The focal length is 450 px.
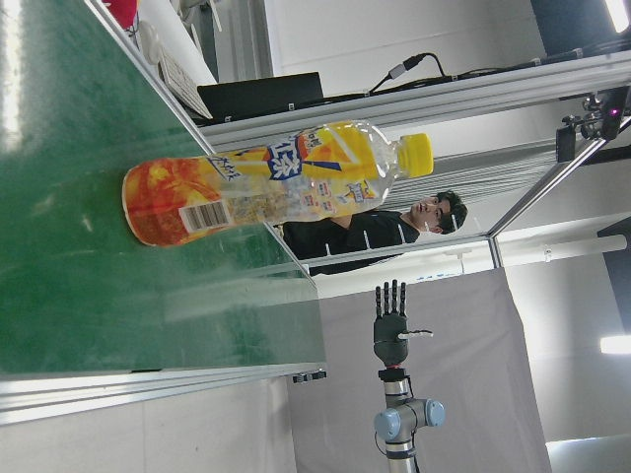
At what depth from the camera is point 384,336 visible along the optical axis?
4.800 ft

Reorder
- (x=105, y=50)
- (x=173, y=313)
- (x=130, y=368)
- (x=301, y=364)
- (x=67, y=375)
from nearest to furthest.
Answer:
(x=67, y=375) → (x=130, y=368) → (x=105, y=50) → (x=173, y=313) → (x=301, y=364)

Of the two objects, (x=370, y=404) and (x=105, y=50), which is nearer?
(x=105, y=50)

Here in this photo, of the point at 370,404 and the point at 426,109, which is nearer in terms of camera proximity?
the point at 426,109

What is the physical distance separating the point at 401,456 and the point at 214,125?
101.2cm

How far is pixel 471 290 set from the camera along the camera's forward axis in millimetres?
1812

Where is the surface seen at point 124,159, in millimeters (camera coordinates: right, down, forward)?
(-141, -57, 333)

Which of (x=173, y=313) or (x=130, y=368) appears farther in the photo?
(x=173, y=313)

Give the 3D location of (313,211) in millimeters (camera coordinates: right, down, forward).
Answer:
(-3, -18, 322)

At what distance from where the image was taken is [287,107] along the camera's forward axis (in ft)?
2.53

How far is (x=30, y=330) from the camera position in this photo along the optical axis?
0.21 metres

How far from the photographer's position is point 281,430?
1585 mm

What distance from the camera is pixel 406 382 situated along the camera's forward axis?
55.42 inches

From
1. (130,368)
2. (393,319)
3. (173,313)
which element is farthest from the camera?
(393,319)

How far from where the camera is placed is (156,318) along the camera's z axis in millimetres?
344

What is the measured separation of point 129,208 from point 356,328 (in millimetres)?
1587

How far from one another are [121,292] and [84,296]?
41 millimetres

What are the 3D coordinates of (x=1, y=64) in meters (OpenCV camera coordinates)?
(-0.156, -0.085, 0.223)

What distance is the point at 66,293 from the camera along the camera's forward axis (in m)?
0.24

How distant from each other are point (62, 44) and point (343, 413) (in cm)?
169.5

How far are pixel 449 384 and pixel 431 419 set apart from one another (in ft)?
1.50

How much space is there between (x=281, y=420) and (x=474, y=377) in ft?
2.44

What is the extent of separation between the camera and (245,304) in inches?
24.10
